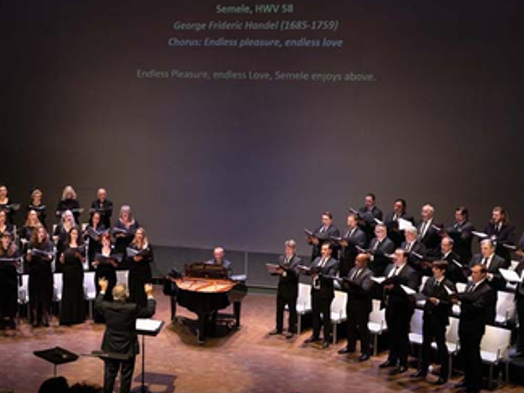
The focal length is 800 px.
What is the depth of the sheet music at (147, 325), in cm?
841.4
